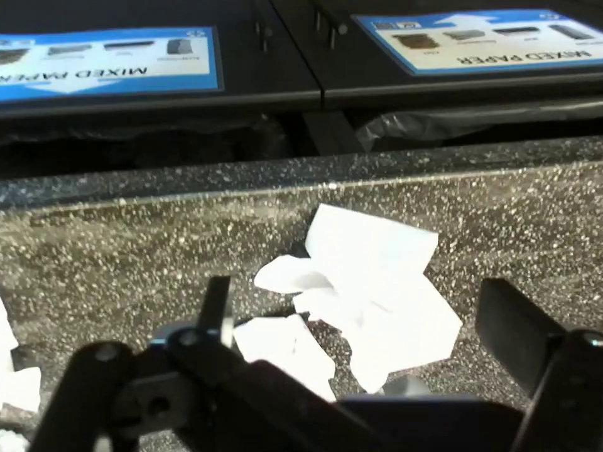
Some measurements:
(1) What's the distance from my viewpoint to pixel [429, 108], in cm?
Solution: About 45 cm.
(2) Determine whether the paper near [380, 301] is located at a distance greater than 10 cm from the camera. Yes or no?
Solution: Yes.
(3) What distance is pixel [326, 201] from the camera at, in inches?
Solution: About 11 in.
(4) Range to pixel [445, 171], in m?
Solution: About 0.30 m.
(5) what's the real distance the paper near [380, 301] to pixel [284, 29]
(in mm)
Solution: About 434 mm.
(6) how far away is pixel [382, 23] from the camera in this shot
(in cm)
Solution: About 62 cm.
